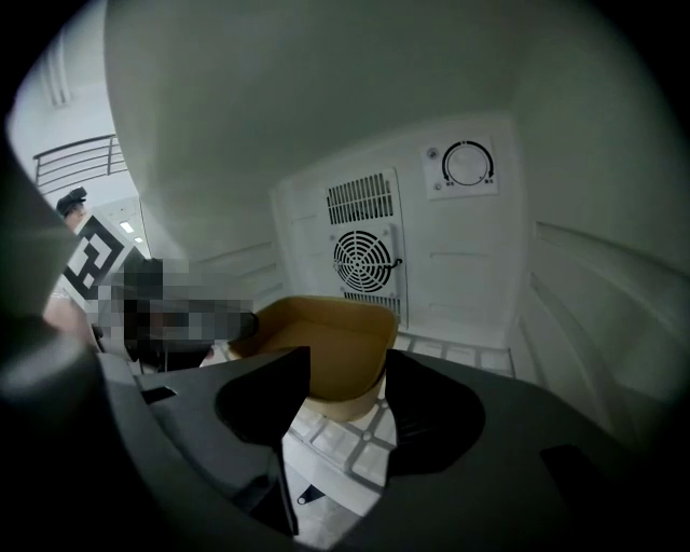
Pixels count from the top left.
Input: Depth reading at the spot at (399, 291)?
(a) 7.5 inches
(b) 1.0 inches
(c) 2.0 inches
(d) 3.8 inches
Output: a
Input: If I'm looking through this camera, how far away is the spot at (333, 174)?
(a) 3.7 inches
(b) 7.3 inches
Output: b
Input: Estimate how far the spot at (461, 302) lies from the spot at (199, 268) in the physical scene.
(a) 8.1 inches
(b) 13.2 inches
Output: b
Input: Estimate the distance between the camera and the spot at (416, 317).
(a) 13.2 inches
(b) 7.5 inches
(c) 4.2 inches
(d) 23.3 inches
Output: b
Input: The spot at (350, 202) nearer to the lens than the spot at (219, 332)?
(a) Yes
(b) No
Output: b
Input: Looking at this photo, would you say the spot at (199, 268) is nearer to the camera than the spot at (461, 302)?
(a) No
(b) Yes
Output: a
Input: What's the spatial distance between the spot at (333, 174) and the spot at (399, 291)?
(a) 6.6 inches
(b) 13.2 inches
(c) 1.6 inches
(d) 3.3 inches
Output: a
